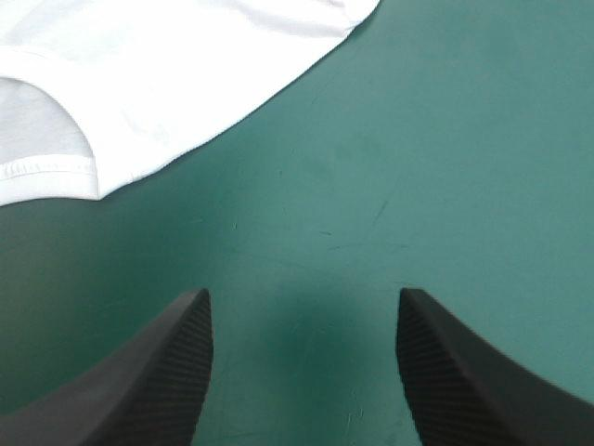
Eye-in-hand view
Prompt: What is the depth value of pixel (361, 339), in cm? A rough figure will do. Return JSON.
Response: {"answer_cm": 26}

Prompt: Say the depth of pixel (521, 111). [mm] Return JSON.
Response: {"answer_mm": 290}

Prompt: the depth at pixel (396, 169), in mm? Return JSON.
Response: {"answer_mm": 285}

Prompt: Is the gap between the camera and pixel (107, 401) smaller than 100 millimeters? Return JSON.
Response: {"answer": true}

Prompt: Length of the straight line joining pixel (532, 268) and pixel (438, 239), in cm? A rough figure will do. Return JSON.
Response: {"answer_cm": 6}

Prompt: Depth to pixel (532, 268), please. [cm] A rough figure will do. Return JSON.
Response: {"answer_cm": 27}

